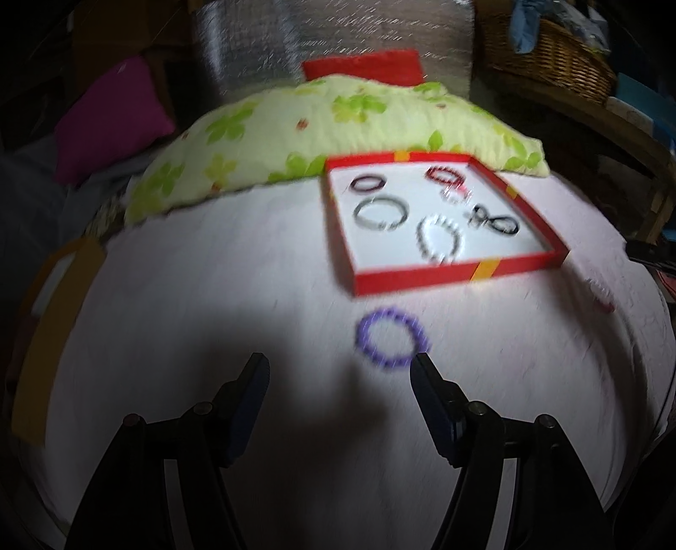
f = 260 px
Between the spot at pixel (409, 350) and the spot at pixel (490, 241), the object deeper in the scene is the spot at pixel (490, 241).
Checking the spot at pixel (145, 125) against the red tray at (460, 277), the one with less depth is the red tray at (460, 277).
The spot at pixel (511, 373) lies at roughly 16.7 centimetres from the camera.
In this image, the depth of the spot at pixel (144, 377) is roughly 18.4 centimetres.
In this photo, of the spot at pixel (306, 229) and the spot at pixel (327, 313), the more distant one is the spot at pixel (306, 229).
